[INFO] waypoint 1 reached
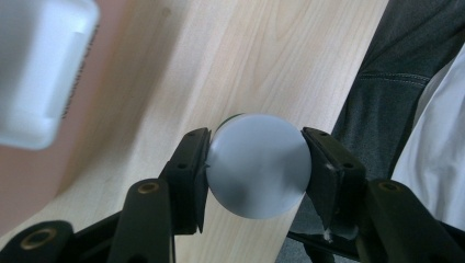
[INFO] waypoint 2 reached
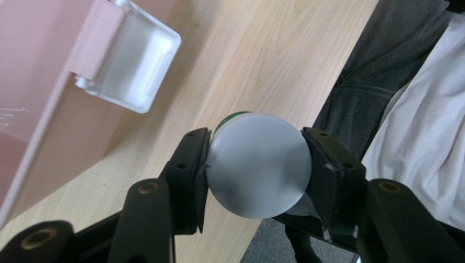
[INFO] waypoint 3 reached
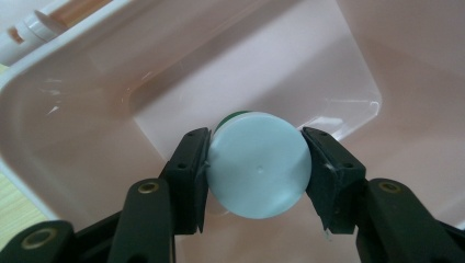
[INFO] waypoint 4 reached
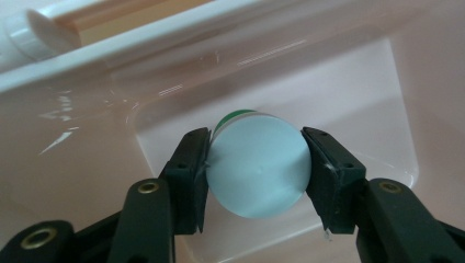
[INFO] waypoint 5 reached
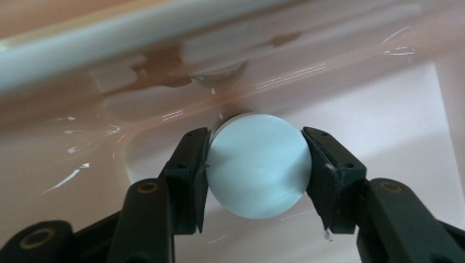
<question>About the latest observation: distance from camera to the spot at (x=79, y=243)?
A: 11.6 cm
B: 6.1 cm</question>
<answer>B</answer>
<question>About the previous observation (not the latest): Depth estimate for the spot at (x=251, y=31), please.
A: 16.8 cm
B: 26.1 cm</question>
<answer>A</answer>
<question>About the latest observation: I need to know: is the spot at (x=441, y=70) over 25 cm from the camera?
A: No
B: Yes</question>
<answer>A</answer>
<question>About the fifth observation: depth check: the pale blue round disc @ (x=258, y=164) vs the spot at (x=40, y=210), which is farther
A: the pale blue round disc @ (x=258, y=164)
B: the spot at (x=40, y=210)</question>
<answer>B</answer>
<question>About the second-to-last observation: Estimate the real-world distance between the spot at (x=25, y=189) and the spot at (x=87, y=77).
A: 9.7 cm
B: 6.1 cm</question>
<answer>A</answer>
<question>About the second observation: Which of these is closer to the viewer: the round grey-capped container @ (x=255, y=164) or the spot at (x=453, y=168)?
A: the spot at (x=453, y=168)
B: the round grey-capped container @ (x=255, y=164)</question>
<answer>B</answer>
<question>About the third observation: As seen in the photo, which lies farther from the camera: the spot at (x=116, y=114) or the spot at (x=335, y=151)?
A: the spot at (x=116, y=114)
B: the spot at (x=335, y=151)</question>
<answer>A</answer>
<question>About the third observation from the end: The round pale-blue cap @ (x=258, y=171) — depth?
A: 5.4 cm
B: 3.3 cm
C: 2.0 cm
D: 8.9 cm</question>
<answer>D</answer>
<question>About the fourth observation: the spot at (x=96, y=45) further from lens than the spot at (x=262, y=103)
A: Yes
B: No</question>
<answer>B</answer>
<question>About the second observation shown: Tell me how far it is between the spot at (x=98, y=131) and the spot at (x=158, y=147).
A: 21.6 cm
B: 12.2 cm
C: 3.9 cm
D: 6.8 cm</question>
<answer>D</answer>
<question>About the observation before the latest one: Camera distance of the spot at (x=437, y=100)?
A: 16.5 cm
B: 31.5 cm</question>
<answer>A</answer>
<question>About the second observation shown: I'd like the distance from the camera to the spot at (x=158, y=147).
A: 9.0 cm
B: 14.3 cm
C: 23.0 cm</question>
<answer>C</answer>
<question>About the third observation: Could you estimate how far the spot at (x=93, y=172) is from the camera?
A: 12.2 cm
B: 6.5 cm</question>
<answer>A</answer>
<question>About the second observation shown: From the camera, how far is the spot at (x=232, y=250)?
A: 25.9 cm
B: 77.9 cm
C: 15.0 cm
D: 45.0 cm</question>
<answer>A</answer>
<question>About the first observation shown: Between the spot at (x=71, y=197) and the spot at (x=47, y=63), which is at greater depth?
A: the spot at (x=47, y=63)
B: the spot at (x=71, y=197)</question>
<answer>B</answer>
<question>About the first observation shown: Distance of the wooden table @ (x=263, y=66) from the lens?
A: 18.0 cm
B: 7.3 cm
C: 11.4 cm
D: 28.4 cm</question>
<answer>A</answer>
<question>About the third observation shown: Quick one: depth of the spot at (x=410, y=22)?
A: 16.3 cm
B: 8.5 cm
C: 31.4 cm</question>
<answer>A</answer>
